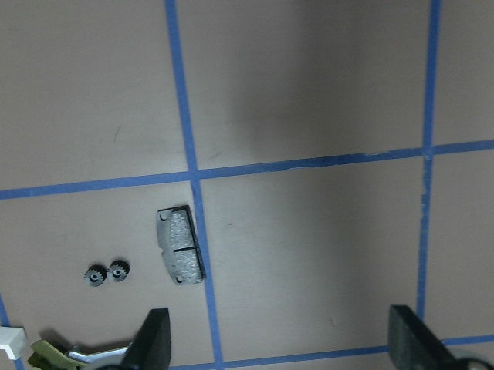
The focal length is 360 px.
Tell me the sideways distance I'd have to cover to line up with the small toothed gear seen at (119, 269).

15.5 cm left to line up with the small toothed gear seen at (119, 269).

